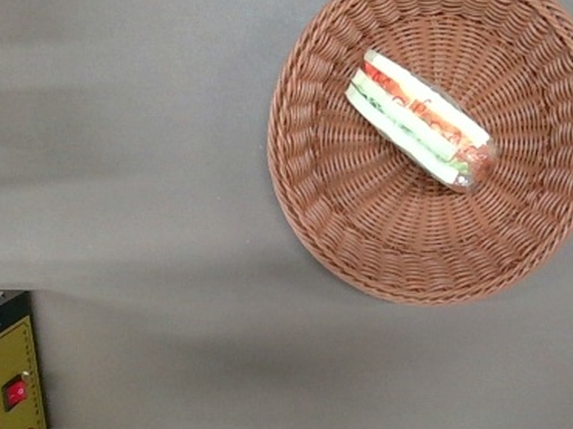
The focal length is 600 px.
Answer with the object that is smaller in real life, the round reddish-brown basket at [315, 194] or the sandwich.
sandwich

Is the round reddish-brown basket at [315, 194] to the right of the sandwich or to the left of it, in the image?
left

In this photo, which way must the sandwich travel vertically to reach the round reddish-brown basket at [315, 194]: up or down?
down

